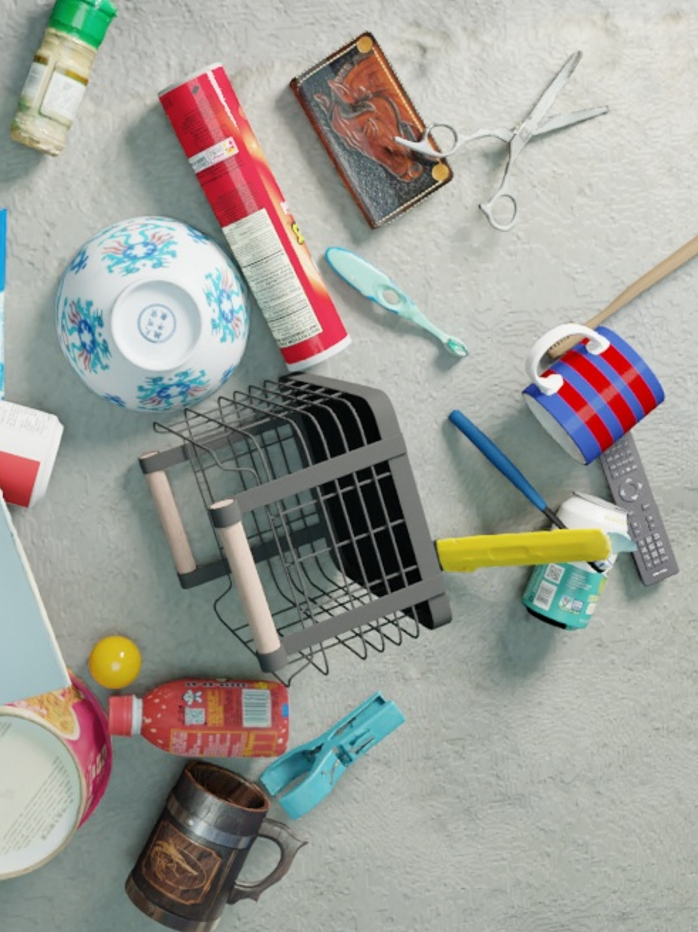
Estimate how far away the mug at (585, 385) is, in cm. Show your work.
Opposite edges: (540, 337), (625, 434)
Physical span ≈ 9.6 cm
Apparent span = sqrt((625 - 540)^2 + (434 - 337)^2) = 129 px
Focal length ≈ 1300 px
Depth = focal length * physical span / apparent span = 1300 * 9.6 / 129 = 96.7 cm
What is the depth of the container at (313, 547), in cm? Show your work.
Opposite edges: (229, 393), (327, 672)
Physical span ≈ 20.3 cm
Apparent span = sqrt((327 - 229)^2 + (672 - 393)^2) = 296 px
Depth = focal length * physical span / apparent span = 1300 * 20.3 / 296 = 89.2 cm
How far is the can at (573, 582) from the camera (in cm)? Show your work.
Opposite edges: (607, 501), (555, 626)
Physical span ≈ 10.6 cm
Apparent span = sqrt((607 - 555)^2 + (626 - 501)^2) = 135 px
Depth = focal length * physical span / apparent span = 1300 * 10.6 / 135 = 102.1 cm
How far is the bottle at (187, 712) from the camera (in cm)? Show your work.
Opposite edges: (108, 717), (288, 717)
Physical span ≈ 13.9 cm
Apparent span = 288 - 108 = 180 px
Depth = focal length * physical span / apparent span = 1300 * 13.9 / 180 = 100.4 cm
